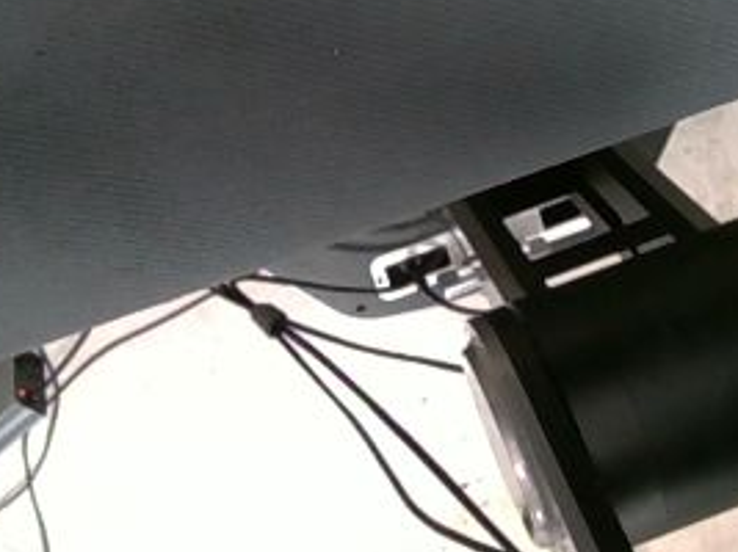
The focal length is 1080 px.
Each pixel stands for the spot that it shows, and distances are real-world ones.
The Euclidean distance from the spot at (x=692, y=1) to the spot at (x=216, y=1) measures 0.074 metres.
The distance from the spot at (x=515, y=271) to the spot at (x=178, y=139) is 0.443 metres.
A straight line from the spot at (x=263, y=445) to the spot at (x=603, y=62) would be 1.554 metres long.
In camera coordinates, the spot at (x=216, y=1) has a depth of 0.142 metres.
